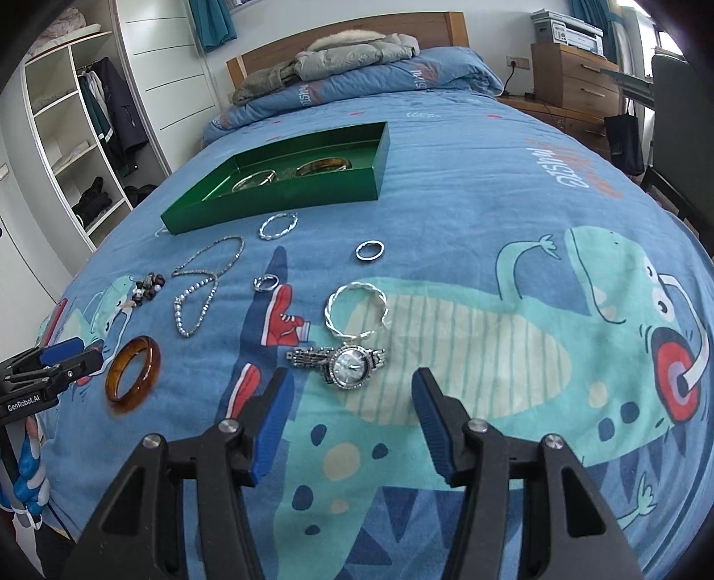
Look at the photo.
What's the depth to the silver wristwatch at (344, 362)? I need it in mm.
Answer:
Around 146 mm
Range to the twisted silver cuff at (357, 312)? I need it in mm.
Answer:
Around 166 mm
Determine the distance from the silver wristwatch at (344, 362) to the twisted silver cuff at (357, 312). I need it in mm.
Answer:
Around 34 mm
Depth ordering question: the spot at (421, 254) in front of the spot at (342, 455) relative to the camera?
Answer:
No
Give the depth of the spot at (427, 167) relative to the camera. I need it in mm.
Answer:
Around 285 mm
